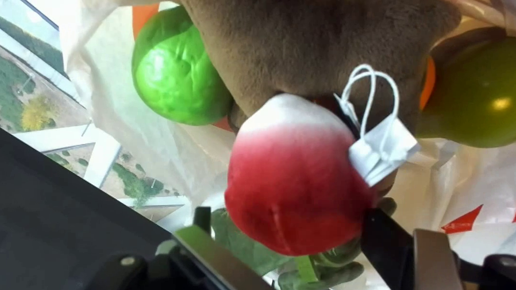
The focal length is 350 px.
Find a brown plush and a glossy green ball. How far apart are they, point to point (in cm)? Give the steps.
Brown plush: at (322, 43), depth ≈ 15.2 cm
Glossy green ball: at (181, 67), depth ≈ 19.6 cm
Gap in the image plane ≈ 6.6 cm
Depth gap = 19.6 − 15.2 = 4.4 cm
Total distance = √(gap in the image plane² + depth gap²) = √(6.6² + 4.4²) = 7.9 cm
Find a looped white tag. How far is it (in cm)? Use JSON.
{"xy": [383, 151], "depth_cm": 13.5}
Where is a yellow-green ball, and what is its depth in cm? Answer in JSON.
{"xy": [482, 96], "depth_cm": 20.0}
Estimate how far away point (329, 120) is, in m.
0.148
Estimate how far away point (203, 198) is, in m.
0.280
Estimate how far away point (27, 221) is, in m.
0.798
